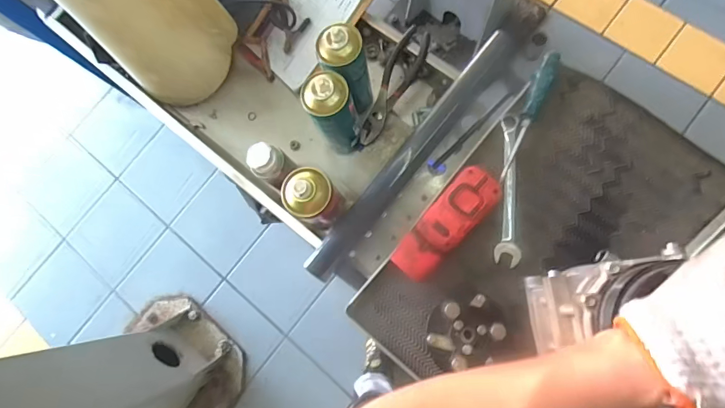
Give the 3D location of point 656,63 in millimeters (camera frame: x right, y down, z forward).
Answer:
(1038, -495, 1410)

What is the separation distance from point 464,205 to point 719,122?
4.297 ft

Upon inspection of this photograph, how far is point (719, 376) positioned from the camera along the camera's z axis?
0.691ft

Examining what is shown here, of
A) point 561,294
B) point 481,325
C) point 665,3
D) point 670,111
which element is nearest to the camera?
point 561,294

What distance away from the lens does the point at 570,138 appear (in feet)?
1.699

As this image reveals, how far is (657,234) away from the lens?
0.495 metres

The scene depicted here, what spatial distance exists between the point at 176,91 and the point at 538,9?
1.307 metres

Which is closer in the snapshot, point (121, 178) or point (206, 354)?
point (206, 354)

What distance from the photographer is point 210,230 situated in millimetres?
1364

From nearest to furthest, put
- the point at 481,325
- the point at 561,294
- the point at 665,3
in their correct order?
the point at 561,294 < the point at 481,325 < the point at 665,3

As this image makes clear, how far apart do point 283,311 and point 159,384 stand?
1.356 feet

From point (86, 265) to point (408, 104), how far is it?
1480mm

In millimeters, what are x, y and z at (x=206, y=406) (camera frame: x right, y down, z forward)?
(-497, 642, 1254)

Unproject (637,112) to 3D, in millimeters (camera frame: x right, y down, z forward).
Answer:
(356, -118, 517)

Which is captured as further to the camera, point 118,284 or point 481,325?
point 118,284

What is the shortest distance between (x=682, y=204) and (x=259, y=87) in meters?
0.645

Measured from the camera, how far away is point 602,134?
0.516 meters

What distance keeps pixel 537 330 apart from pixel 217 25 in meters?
0.617

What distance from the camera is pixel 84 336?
1310 millimetres

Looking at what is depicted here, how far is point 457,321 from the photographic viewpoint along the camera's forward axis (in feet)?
1.568

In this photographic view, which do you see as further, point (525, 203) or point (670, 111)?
point (670, 111)

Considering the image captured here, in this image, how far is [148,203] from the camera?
4.838ft

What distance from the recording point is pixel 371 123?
24.26 inches
